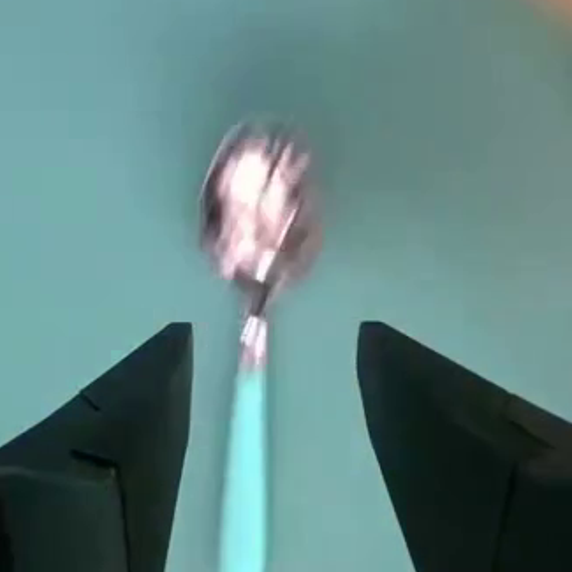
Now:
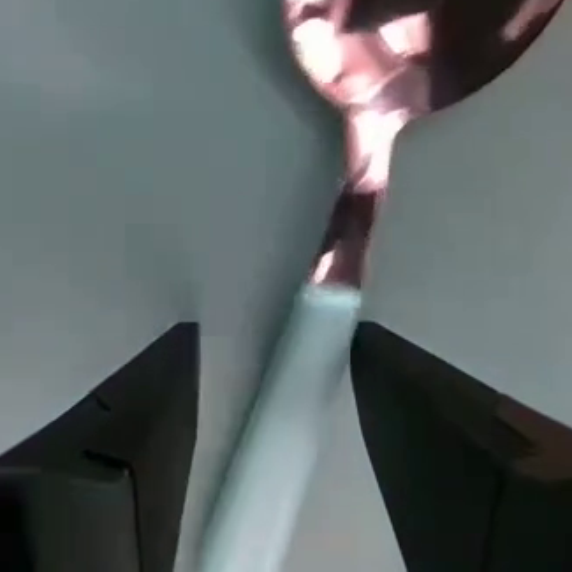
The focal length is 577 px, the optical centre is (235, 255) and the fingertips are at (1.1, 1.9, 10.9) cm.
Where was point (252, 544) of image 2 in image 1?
[237, 550]
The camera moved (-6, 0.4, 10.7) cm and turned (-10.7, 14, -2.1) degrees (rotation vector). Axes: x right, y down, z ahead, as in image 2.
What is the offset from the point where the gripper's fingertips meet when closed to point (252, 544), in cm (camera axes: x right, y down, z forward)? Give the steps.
Same point in image 1: (237, 550)
Lens distortion: small
With the camera's turn undone = (237, 550) rotated by (10.7, -14, 2.1) degrees = (89, 428)
Shift in x = 89 - 252 = -163 px
Pixels from centre = 89 - 235 = -146 px
Depth = (focal length × move right - pixels from centre × move ahead) / shift = (577 × (-6) - (-146) × 10.7) / (-163) = (-3462 - (-1562.2)) / (-163) = -1899.8 / (-163) = 11.7 cm
Right of the camera = (x - centre x) × depth / focal length = (252 - 235) × 11.7 / 577 = 0.3 cm
Down from the camera = (y - centre y) × depth / focal length = (544 - 255) × 11.7 / 577 = 5.9 cm
Offset = (right, down, depth) - fingertips = (0.3, 5.9, 11.7) - (1.1, 1.9, 10.9) = (-0.8, 4.0, 0.8) cm
Between the fingers? no
